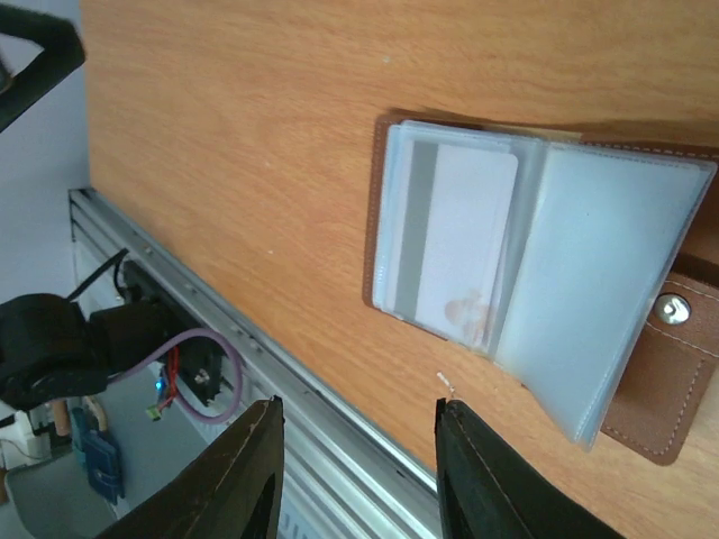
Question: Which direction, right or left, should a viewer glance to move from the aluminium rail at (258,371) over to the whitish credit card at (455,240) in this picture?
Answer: right

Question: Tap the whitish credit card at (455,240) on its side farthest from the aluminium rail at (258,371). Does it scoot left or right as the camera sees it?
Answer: left

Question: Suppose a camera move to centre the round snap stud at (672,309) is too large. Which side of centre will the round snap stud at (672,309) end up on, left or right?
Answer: left

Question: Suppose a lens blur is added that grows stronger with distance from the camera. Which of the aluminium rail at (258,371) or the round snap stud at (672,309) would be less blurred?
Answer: the round snap stud

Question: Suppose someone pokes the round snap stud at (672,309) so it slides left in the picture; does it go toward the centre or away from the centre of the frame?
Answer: toward the centre

